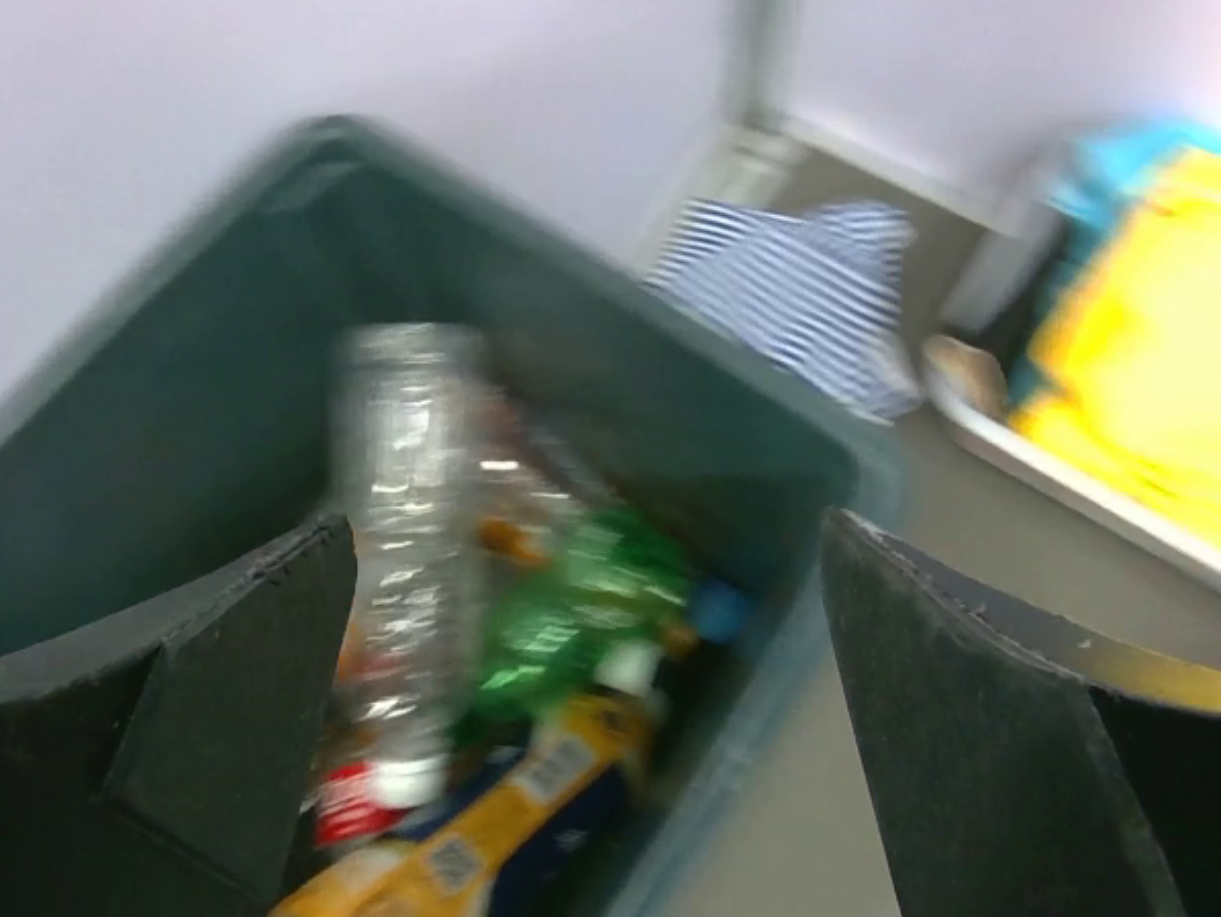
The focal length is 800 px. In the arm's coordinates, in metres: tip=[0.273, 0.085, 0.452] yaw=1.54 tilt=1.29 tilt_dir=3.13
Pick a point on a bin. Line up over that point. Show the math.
Bin: at (166, 448)
Going straight down, the gripper lands at: (621, 691)
Offset right in the image ≈ -0.194 m
Offset up in the image ≈ 0.088 m
Image right, in the arm's axes = (cos(yaw), sin(yaw)) = (cos(1.54), sin(1.54)) = (0.031, 1.000)
Image up, in the arm's axes = (-sin(yaw), cos(yaw)) = (-1.000, 0.031)
Move = offset right · image right + offset up · image up = -0.194 · (0.031, 1.000) + 0.088 · (-1.000, 0.031) = (-0.094, -0.191) m
Goal = tip + move = (0.273, 0.085) + (-0.094, -0.191) = (0.179, -0.106) m
Distance to move = √((-0.094)² + (-0.191)²) = 0.213 m
Lined up before moving (within 0.02 m)? 0.213 ≥ 0.02, so no
